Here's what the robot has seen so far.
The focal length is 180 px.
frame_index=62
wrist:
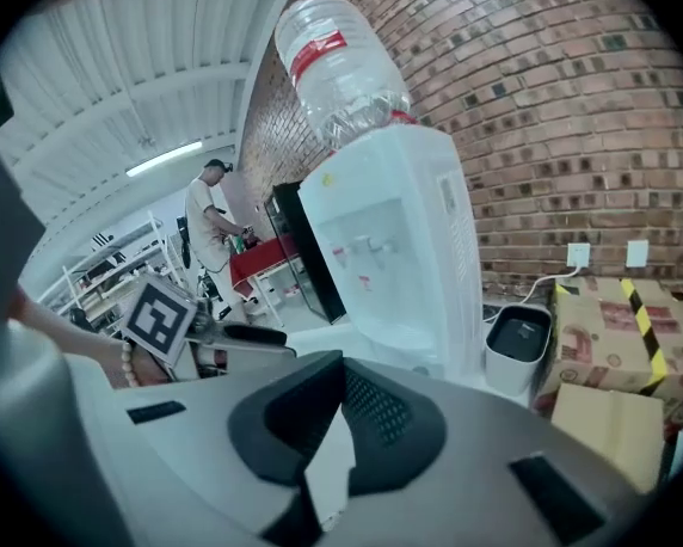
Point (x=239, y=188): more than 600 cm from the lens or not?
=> No
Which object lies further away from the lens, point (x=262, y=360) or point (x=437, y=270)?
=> Point (x=437, y=270)
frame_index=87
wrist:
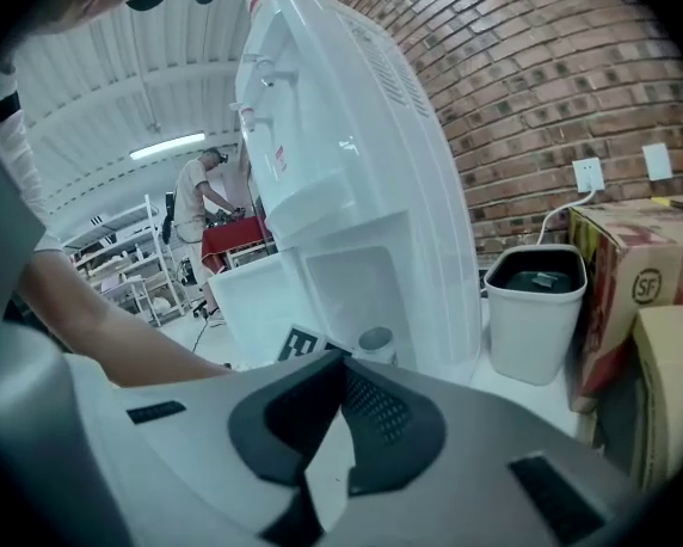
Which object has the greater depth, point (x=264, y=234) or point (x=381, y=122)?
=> Point (x=264, y=234)
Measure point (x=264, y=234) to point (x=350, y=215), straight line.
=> 128.0 cm
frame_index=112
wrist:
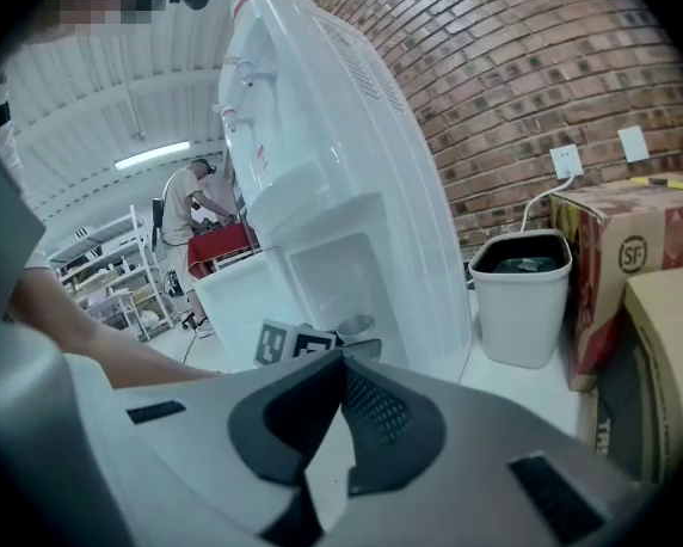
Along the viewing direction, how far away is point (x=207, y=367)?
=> 74.3 cm
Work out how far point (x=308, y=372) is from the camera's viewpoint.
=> 8.0 cm
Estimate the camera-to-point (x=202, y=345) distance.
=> 104.7 cm
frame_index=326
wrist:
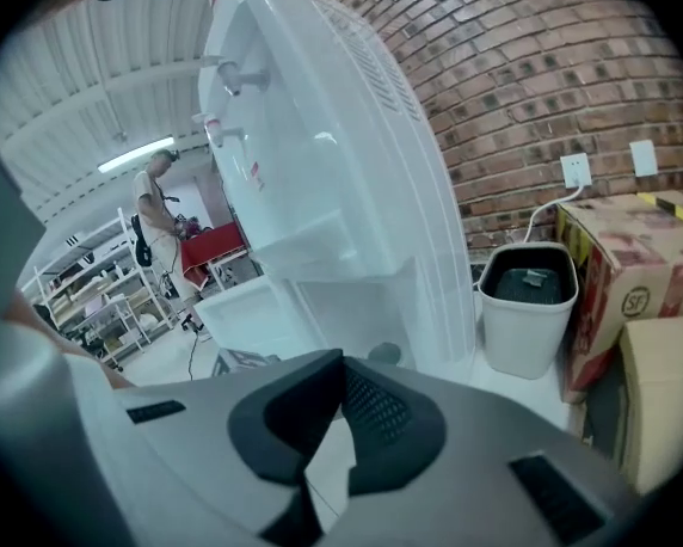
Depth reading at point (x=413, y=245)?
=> 15.1 cm
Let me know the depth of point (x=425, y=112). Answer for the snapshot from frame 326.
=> 42.1 cm
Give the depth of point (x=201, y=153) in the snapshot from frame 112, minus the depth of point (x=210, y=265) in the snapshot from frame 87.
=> 123.3 cm
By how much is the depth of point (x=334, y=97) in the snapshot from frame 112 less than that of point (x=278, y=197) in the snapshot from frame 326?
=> 8.1 cm
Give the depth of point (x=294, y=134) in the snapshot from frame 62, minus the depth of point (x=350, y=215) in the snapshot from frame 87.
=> 103.3 cm
